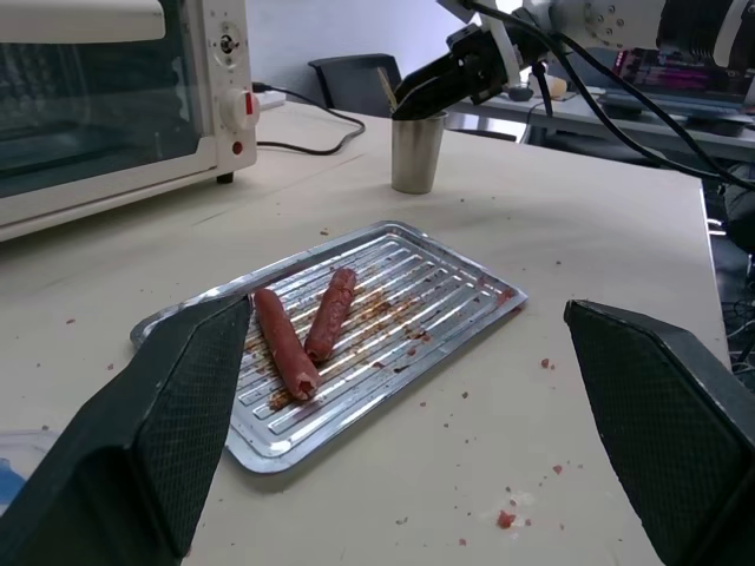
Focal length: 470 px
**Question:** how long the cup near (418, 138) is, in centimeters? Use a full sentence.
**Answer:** The object referred to as the cup near (418, 138) is roughly 8.0 cm long.

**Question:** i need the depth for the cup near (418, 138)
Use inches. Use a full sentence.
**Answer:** From where the picture was taken, the cup near (418, 138) is about 18.7 in away.

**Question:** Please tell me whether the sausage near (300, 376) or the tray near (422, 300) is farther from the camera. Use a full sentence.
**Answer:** Between the sausage near (300, 376) and the tray near (422, 300), the more distant from the lens is the tray.

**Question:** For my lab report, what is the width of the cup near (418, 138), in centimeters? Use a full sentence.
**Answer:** To fit around the cup near (418, 138), the fingers should spread 4.9 cm.

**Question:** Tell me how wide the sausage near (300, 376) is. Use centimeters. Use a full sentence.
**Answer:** The sausage near (300, 376) has a width of 1.6 cm.

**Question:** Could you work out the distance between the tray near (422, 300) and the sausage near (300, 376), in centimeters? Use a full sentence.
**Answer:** The real-world distance between the tray near (422, 300) and the sausage near (300, 376) is approximately 11.7 cm.

